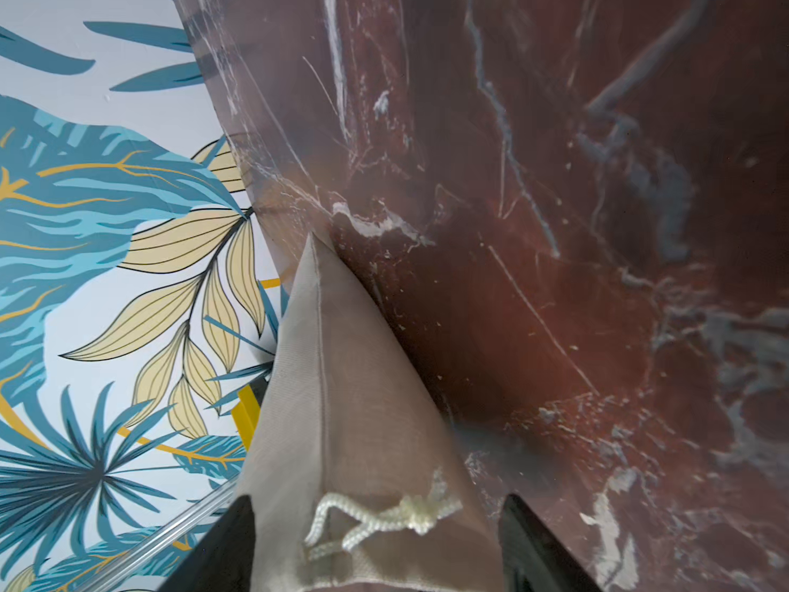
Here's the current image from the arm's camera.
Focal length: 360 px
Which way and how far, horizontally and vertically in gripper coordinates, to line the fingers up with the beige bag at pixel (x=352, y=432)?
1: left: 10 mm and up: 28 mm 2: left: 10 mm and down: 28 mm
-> 2
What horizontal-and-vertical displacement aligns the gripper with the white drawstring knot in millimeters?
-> Right: 6 mm and down: 14 mm
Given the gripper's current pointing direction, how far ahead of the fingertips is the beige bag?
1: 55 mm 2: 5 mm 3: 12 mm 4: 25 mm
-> 1
